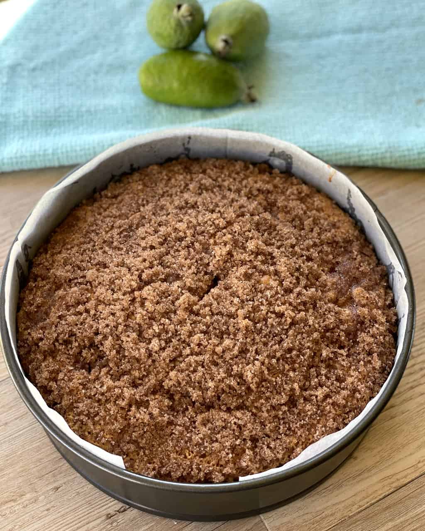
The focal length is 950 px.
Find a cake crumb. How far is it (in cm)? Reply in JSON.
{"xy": [208, 320], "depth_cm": 52.9}
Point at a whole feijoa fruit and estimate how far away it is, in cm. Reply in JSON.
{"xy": [192, 79], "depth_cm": 66.6}
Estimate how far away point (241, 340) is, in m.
0.524
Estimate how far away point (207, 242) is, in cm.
55.7
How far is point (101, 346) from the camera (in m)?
0.528
